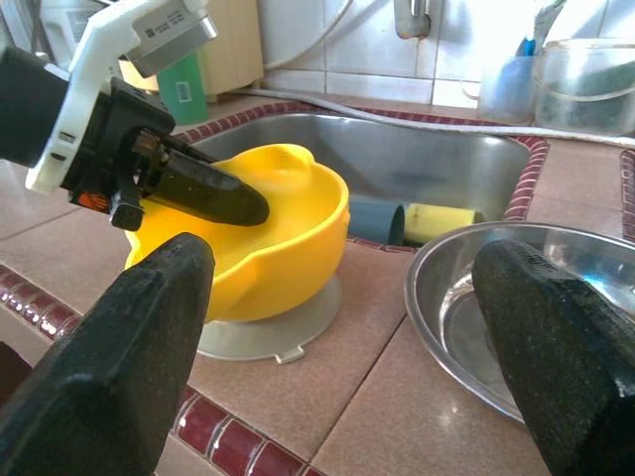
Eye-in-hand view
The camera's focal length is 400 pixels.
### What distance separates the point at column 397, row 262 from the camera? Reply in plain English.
The estimated depth of the point at column 397, row 262 from the camera is 25.4 cm.

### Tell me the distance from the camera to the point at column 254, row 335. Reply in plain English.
The point at column 254, row 335 is at a depth of 20.3 cm.

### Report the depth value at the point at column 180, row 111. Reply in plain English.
The point at column 180, row 111 sits 54.1 cm from the camera.

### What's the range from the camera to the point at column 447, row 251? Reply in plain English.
From the lens, the point at column 447, row 251 is about 21.9 cm away.

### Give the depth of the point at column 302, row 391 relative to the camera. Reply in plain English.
Measured from the camera, the point at column 302, row 391 is 17.5 cm away.

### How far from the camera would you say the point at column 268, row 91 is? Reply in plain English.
Judging by eye, the point at column 268, row 91 is 67.5 cm from the camera.

